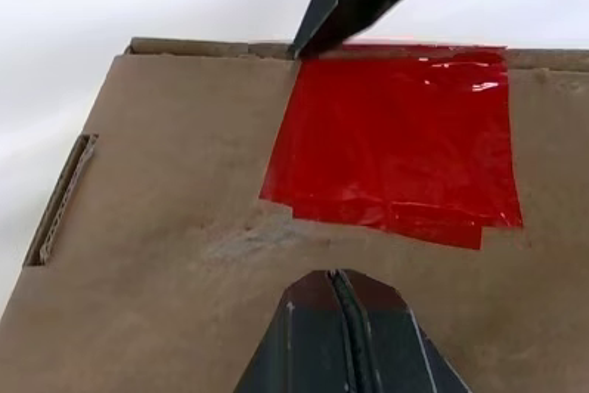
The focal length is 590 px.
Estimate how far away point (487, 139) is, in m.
0.122
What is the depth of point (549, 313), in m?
0.098
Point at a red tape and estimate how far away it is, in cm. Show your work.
Position in the image: (394, 144)
Endpoints: (276, 140), (510, 150)
Size in pixels = √((510 − 276)² + (150 − 140)²) = 234 px
Real size ≈ 4.9 cm
Distance = focal length × real size ÷ size in pixels = 590 × 4.9 ÷ 234 = 12.4 cm
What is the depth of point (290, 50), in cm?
14.0
